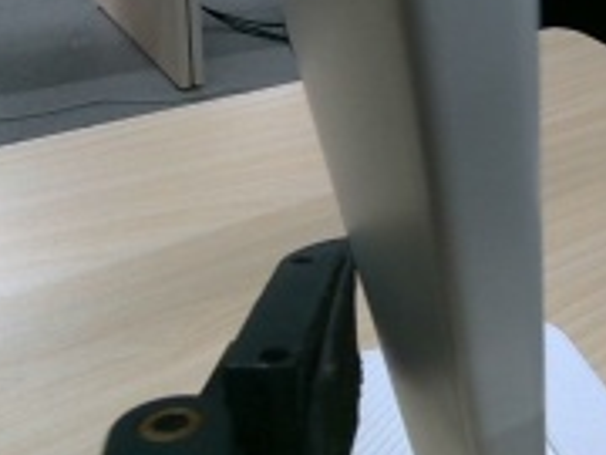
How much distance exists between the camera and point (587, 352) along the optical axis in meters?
0.317

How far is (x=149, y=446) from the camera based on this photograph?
0.227ft

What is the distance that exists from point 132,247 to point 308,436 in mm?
305

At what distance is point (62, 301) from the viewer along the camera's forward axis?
33.9cm

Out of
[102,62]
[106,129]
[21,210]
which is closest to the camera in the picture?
[21,210]

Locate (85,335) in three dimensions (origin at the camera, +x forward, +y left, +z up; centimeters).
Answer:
(32.4, 8.7, -4.5)

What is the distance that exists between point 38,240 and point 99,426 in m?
0.118

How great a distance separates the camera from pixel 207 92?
189.1 centimetres

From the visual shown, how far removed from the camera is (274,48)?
210.5 cm

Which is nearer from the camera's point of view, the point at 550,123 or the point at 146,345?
the point at 146,345

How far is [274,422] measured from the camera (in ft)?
0.245

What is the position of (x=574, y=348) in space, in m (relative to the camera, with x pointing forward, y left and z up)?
(0.303, -0.118, -0.053)

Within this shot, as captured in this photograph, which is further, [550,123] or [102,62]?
[102,62]

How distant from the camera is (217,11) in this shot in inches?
86.87

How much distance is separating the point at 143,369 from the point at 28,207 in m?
0.126

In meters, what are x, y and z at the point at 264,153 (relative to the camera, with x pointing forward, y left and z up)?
(0.439, 0.020, 0.043)

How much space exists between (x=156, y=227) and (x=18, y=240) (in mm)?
61

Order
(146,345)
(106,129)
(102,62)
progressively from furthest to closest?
(102,62)
(106,129)
(146,345)

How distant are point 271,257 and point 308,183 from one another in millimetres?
67

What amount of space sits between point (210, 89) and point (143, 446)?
6.166ft

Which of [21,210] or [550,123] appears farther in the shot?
[550,123]

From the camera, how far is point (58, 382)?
303mm

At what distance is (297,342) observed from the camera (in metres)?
0.077
